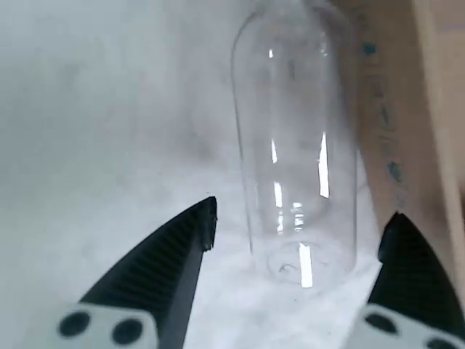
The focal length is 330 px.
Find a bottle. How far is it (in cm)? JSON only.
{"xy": [294, 58], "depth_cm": 14.0}
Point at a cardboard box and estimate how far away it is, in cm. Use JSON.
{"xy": [410, 39], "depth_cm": 8.9}
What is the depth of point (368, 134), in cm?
13.6
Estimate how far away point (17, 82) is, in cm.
13.1
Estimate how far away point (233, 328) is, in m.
0.168
